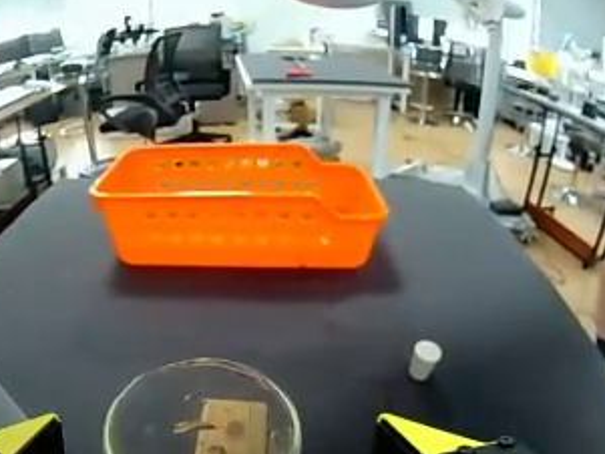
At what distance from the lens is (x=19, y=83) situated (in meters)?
4.113

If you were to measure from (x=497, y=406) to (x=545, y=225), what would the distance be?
2461 millimetres

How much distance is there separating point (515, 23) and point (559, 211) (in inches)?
139.96

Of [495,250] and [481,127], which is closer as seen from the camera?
[495,250]

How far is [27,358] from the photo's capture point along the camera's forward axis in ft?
0.952

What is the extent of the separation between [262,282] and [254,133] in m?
2.247

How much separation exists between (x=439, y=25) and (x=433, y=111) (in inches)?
49.38

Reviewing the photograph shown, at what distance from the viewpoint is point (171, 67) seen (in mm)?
2349

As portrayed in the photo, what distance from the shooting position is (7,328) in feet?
1.042

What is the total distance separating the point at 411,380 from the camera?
12.33 inches

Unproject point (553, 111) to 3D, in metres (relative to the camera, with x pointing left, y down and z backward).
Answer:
(-1.450, -0.666, -2.060)

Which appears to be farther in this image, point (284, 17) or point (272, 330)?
point (284, 17)

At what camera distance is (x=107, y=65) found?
218.8 centimetres

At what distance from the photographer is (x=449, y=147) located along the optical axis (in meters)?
3.670

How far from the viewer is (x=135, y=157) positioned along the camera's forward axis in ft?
1.610

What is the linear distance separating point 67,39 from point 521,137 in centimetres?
559.9

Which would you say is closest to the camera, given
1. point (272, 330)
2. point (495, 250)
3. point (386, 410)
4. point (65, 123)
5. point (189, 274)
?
point (386, 410)

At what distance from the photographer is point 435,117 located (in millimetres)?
4566

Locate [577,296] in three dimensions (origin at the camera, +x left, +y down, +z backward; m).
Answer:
(-1.371, 0.291, -1.758)

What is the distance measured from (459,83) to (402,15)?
3.308 feet

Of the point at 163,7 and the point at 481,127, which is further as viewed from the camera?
the point at 163,7

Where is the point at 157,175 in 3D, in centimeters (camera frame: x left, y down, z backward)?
(17.8, -6.6, -51.0)

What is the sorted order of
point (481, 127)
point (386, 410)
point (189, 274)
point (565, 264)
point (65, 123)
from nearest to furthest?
1. point (386, 410)
2. point (189, 274)
3. point (565, 264)
4. point (481, 127)
5. point (65, 123)
